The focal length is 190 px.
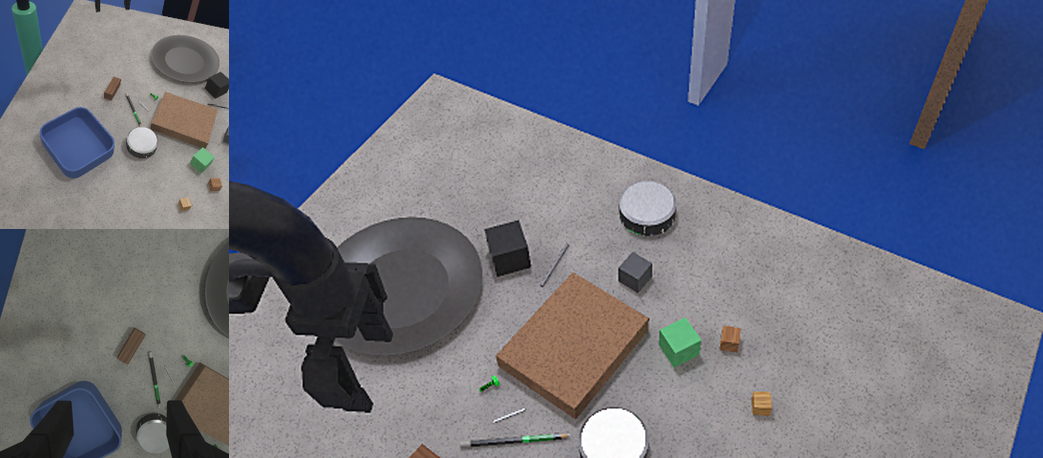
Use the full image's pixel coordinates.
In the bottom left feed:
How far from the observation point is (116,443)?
0.434m

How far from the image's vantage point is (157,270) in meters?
0.378

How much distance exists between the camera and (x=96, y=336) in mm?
415

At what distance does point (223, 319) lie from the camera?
1.228 feet

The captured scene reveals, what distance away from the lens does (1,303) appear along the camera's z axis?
1.165 metres

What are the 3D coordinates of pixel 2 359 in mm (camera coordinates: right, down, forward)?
(-245, 36, 441)

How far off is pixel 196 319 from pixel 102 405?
0.275m

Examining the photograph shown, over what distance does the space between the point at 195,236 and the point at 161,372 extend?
0.951 feet

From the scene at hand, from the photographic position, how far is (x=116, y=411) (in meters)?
0.447

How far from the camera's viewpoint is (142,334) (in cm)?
37.8

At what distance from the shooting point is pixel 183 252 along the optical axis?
0.368 m

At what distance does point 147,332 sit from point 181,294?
0.106 metres

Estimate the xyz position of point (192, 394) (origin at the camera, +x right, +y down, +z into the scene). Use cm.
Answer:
(16.8, 11.1, 39.3)

